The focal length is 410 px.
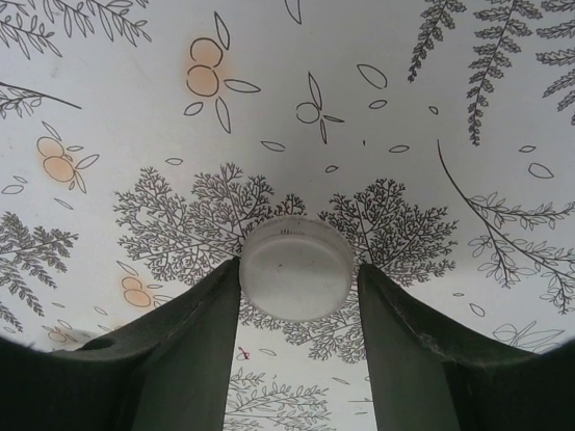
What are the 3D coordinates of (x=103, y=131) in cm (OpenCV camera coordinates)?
(-5.8, -2.7, 13.1)

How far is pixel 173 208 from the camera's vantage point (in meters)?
0.144

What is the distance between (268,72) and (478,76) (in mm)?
58

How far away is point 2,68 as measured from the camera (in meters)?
0.123

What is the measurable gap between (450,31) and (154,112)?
87 millimetres

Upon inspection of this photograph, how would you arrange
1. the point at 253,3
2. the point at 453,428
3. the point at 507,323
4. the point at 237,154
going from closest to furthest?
the point at 453,428
the point at 253,3
the point at 237,154
the point at 507,323

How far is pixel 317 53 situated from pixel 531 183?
0.077 meters

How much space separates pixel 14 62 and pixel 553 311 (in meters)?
0.200

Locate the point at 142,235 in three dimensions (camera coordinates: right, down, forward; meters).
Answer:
(-0.053, 0.007, 0.152)

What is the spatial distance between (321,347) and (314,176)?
0.082m

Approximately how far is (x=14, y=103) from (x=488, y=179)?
5.87 inches

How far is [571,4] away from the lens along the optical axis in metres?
0.097

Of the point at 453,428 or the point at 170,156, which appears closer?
the point at 453,428

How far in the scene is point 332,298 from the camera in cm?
13.7

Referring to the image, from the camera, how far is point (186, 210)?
144 millimetres

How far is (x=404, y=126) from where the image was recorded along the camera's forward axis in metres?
0.119

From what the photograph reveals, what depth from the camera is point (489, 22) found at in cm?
10.2

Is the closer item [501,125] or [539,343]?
[501,125]

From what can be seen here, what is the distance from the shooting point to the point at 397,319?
3.53 inches

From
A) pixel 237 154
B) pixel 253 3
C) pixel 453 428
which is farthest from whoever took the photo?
pixel 237 154

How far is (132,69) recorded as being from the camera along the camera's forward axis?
0.391 ft

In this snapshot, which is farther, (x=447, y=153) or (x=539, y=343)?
(x=539, y=343)

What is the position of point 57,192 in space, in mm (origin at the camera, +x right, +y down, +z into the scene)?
(-81, -8, 146)
